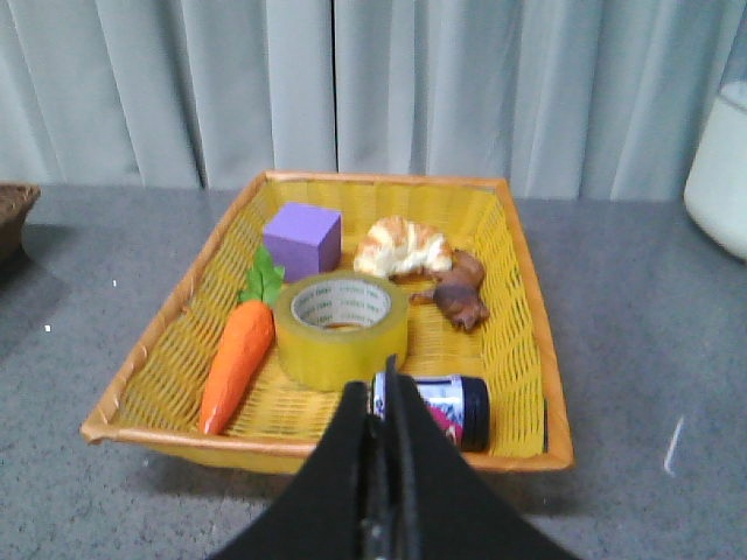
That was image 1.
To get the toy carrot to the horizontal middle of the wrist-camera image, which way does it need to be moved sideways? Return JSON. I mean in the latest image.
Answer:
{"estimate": "right"}
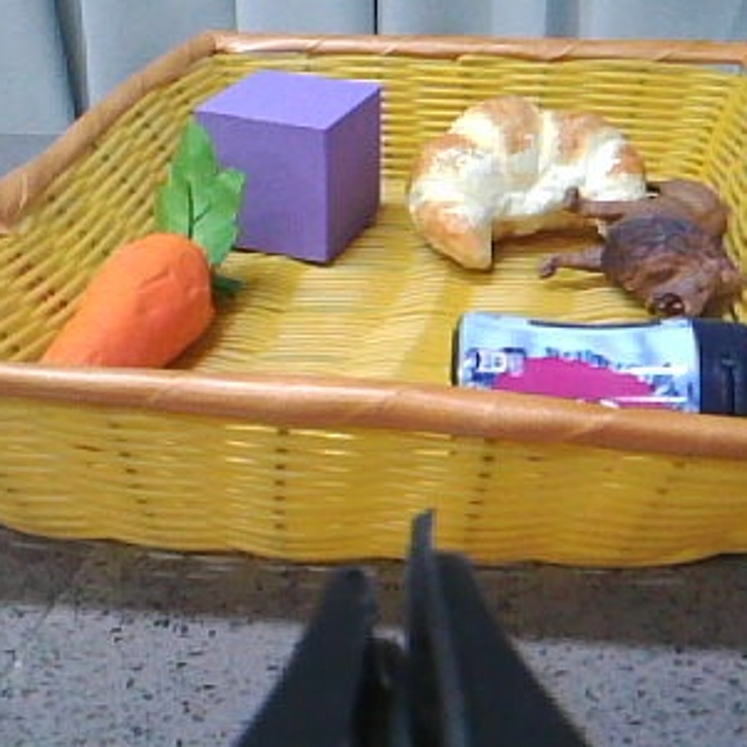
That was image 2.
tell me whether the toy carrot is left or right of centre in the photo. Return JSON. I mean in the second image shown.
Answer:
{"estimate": "left"}
